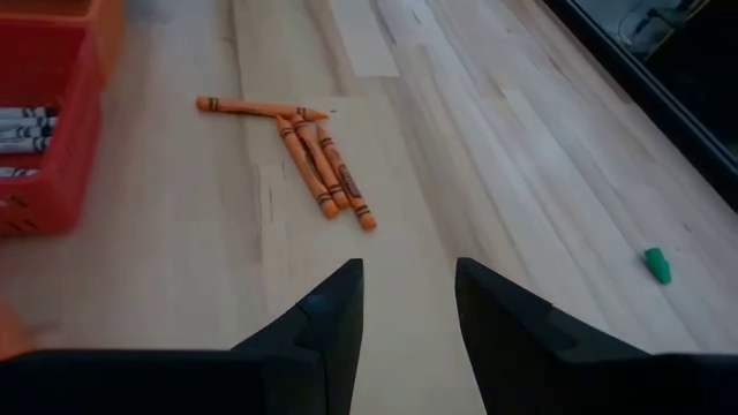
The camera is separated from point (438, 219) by 25 centimeters.
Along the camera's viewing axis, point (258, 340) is 6 centimeters out.
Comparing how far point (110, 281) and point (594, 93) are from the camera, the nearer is point (110, 281).
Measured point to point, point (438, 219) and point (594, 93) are 26 centimeters apart.
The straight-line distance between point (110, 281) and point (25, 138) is 11 centimeters.
